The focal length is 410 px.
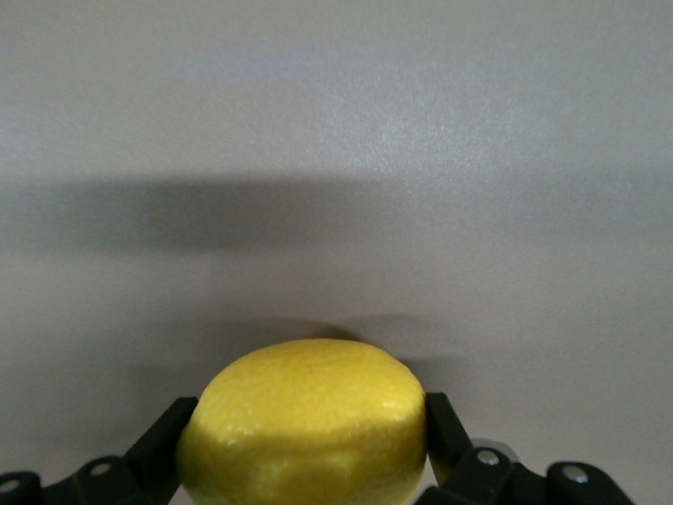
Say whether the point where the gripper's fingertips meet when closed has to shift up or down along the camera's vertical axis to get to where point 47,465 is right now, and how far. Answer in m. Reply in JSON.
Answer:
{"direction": "down", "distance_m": 0.034}

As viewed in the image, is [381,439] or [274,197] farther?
[274,197]

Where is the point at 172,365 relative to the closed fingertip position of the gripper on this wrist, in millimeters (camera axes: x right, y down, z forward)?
(-59, -13, 8)

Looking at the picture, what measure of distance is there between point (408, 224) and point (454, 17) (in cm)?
7.7

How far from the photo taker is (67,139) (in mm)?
151

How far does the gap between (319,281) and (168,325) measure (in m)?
0.065

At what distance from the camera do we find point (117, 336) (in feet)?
0.549

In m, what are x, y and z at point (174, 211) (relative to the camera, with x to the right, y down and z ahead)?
(-0.064, -0.016, 0.158)

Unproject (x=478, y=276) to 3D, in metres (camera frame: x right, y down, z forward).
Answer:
(0.058, 0.009, 0.167)

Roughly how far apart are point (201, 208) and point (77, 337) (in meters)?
0.076

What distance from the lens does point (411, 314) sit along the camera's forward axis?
0.558 feet

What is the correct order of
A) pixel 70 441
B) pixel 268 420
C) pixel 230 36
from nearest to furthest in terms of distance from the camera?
pixel 268 420, pixel 230 36, pixel 70 441

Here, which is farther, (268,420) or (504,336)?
(504,336)

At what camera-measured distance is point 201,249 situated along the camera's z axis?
0.161 meters

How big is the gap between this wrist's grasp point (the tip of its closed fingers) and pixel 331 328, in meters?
0.030

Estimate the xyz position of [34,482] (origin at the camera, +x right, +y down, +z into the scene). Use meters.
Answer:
(-0.074, 0.056, 0.099)

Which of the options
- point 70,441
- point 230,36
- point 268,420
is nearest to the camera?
point 268,420

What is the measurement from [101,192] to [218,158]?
1.85 inches

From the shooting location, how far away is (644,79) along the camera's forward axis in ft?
0.502

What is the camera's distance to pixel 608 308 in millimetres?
172

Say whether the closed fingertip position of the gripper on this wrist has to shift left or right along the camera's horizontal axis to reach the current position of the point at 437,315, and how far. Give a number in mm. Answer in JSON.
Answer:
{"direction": "right", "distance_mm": 52}

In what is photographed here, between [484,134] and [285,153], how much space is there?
76 mm

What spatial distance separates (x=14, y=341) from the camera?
0.166m

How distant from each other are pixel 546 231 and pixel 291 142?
0.108m

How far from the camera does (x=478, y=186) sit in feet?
0.524

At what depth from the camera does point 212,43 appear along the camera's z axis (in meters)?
0.146

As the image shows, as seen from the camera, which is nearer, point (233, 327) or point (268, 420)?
point (268, 420)
